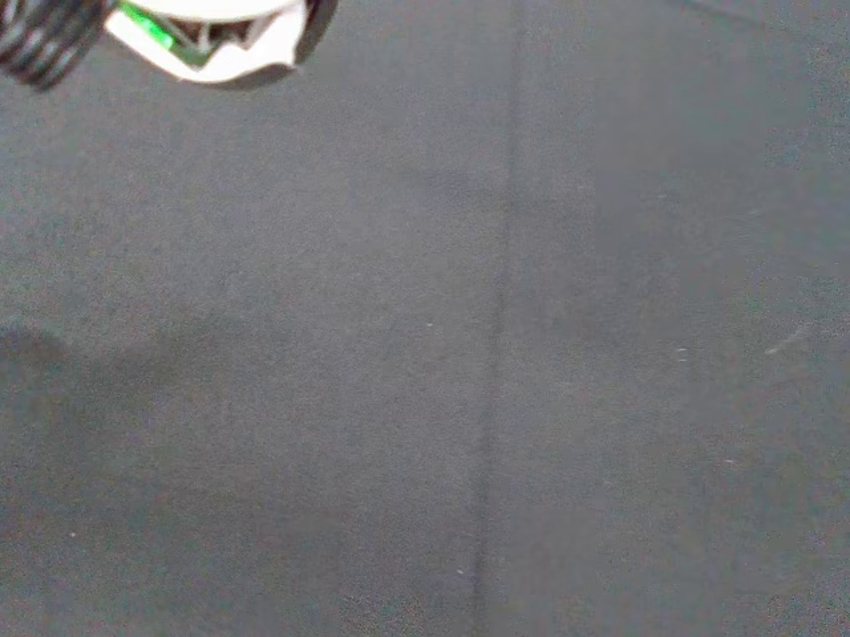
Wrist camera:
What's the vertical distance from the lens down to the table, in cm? 25.2 cm.
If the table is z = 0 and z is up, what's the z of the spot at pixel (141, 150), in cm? 0.0 cm.
